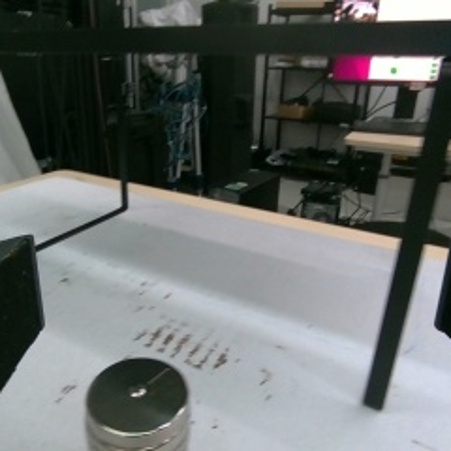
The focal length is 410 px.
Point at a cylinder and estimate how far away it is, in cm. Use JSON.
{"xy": [138, 401], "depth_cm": 15.4}
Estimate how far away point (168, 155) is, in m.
2.42
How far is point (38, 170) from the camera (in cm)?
202.0
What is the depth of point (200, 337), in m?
0.31
